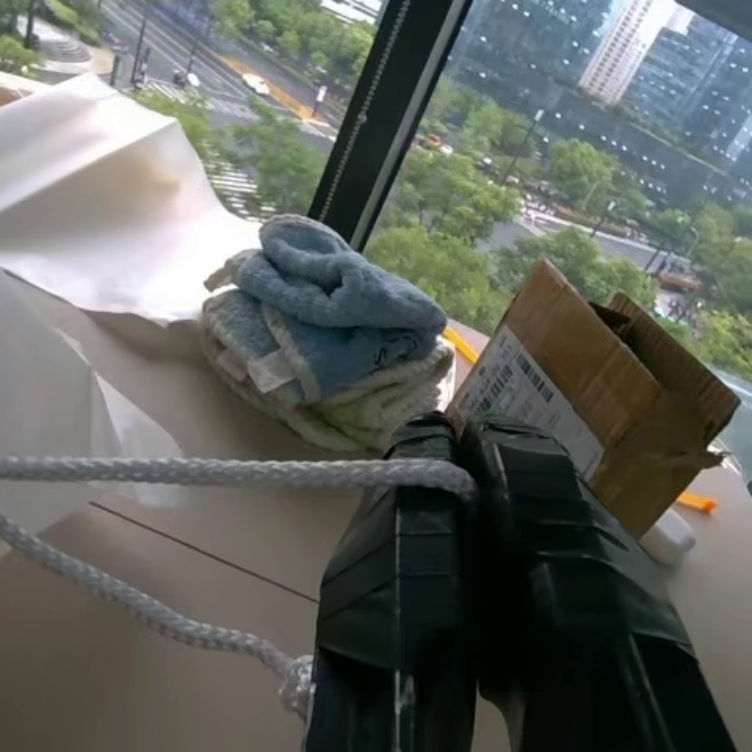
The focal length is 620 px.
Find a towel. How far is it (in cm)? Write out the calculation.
Pixel: (315, 320)
Opposite edges: (250, 384), (373, 264)
Apparent size = √((373 − 250)² + (384 − 264)²) = 172 px
Real size ≈ 9.1 cm
Depth = focal length × real size / apparent size = 620 × 9.1 / 172 = 32.8 cm
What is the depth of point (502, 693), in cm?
6.3
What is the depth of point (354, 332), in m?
0.337
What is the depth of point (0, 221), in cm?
36.0
